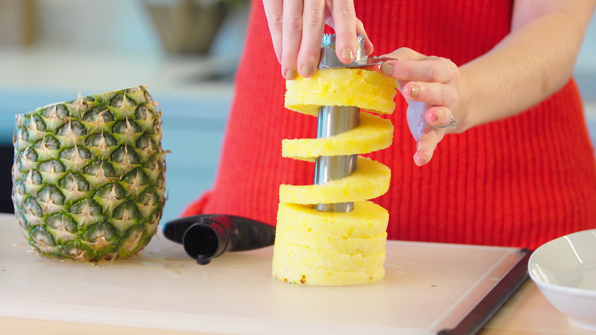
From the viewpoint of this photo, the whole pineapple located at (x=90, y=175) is 691 millimetres away.
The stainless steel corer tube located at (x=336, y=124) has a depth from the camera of 671 millimetres.
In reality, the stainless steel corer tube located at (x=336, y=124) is 30 millimetres wide.
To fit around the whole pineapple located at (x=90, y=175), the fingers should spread 123 millimetres.
